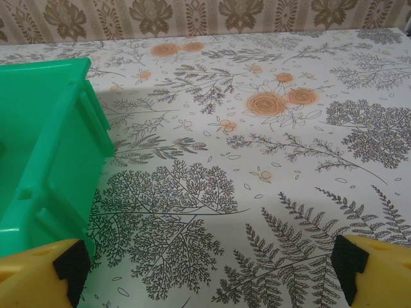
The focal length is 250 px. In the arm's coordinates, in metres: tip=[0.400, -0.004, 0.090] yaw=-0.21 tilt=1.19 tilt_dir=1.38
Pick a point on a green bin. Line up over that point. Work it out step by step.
Green bin: at (45, 148)
Going straight down, the gripper lands at: (217, 299)
Error right in the picture ≈ -0.086 m
Error up in the picture ≈ 0.055 m
Picture right, in the arm's axes = (cos(yaw), sin(yaw)) = (cos(-0.21), sin(-0.21)) = (0.978, -0.208)
Picture up, in the arm's axes = (-sin(yaw), cos(yaw)) = (0.208, 0.978)
Move = error right × picture right + error up × picture up = -0.086 × (0.978, -0.208) + 0.055 × (0.208, 0.978) = (-0.073, 0.072) m
Goal = tip + move = (0.400, -0.004) + (-0.073, 0.072) = (0.327, 0.068) m
Length of the move = √((-0.073)² + 0.072²) = 0.103 m
Lined up to begin with (within 0.02 m)? 0.103 ≥ 0.02, so no
